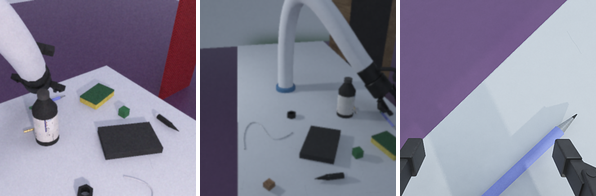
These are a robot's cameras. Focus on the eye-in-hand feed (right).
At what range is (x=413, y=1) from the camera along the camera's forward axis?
5.044ft

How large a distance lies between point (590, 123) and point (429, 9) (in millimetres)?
1673

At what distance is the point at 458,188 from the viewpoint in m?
0.161

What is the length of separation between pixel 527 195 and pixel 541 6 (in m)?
1.448

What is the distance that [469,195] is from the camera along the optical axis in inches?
6.22

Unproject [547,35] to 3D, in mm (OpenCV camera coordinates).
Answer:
(53, -68, 195)

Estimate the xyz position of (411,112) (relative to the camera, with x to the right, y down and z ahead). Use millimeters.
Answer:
(-604, 105, 1225)

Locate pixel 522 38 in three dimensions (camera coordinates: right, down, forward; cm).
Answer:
(17.3, -42.5, 128.8)

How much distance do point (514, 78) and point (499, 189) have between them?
105 mm

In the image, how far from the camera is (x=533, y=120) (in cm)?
17.1

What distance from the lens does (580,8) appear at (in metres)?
0.200

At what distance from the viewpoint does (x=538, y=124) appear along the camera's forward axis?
16.9 cm

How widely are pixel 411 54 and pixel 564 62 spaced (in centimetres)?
143.9

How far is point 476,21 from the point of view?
1.384 metres

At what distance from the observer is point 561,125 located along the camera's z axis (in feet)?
0.520

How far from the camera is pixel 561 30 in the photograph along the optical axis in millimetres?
195

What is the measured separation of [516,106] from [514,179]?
0.216ft

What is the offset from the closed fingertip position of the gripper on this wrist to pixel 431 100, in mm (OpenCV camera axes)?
(-464, -14, 1116)

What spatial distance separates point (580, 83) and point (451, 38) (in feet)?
4.419
